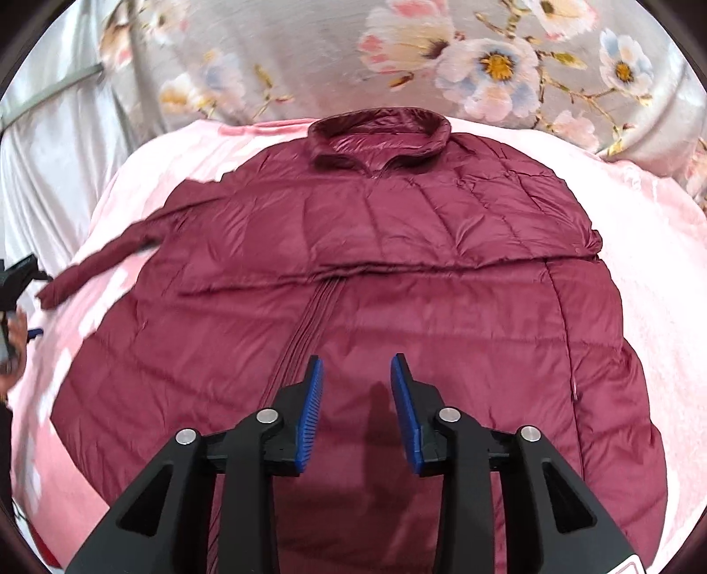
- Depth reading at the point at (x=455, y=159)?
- About 314mm
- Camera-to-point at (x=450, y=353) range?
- About 144mm
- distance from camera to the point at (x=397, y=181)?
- About 292mm
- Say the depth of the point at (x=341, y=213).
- About 248mm
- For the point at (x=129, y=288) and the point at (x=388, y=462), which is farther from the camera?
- The point at (x=129, y=288)
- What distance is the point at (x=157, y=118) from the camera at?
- About 486mm
